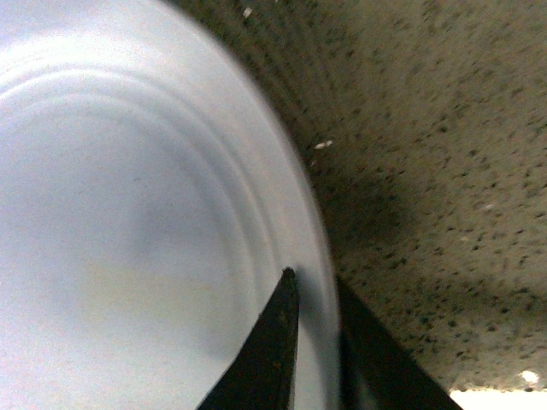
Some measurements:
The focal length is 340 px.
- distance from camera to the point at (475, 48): 10.0cm.
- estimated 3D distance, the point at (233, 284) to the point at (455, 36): 10.2cm.
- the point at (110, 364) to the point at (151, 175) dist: 6.8cm.
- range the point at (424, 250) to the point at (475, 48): 6.2cm.
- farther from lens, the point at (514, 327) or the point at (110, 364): The point at (110, 364).
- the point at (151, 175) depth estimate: 11.6cm.
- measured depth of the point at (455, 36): 10.1cm.
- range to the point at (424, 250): 10.4cm.
